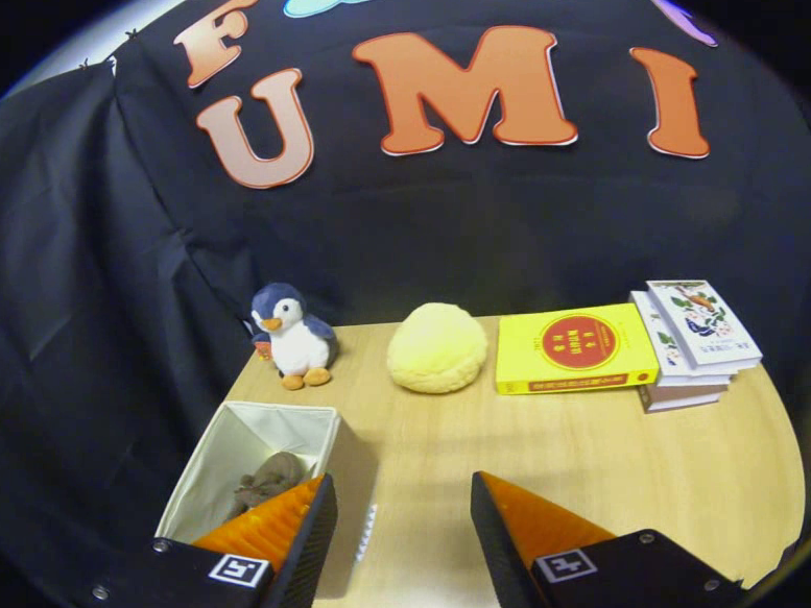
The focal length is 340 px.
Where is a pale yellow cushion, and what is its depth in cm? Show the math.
Pixel: (438, 347)
Edges: (390, 341), (487, 357)
Apparent size = √((487 - 390)² + (357 - 341)²) = 98 px
Real size ≈ 15.7 cm
Distance from the camera = focal length · real size / apparent size = 340 · 15.7 / 98 = 54.5 cm
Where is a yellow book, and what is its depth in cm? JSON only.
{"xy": [574, 349], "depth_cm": 50.6}
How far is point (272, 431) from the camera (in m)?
0.449
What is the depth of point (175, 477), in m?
0.797
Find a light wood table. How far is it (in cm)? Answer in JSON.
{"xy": [613, 473], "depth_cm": 37.2}
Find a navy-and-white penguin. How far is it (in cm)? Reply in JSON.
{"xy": [292, 336], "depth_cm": 61.8}
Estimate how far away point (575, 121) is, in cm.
41.9
